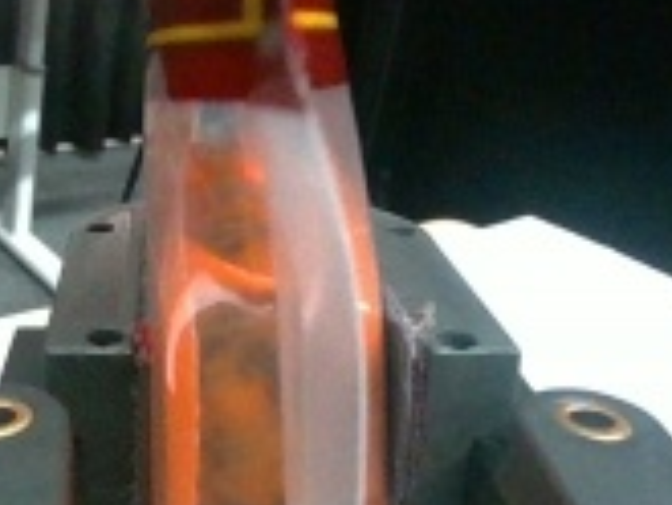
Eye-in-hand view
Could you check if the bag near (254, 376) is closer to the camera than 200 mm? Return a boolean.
true
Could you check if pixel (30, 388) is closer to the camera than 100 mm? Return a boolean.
true
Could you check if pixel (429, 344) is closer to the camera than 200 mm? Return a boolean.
true
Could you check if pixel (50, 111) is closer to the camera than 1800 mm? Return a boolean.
false
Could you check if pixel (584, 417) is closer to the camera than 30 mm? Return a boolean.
false
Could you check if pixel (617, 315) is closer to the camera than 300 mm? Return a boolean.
false
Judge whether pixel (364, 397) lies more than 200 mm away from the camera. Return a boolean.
false
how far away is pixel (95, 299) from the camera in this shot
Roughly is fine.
about 86 mm
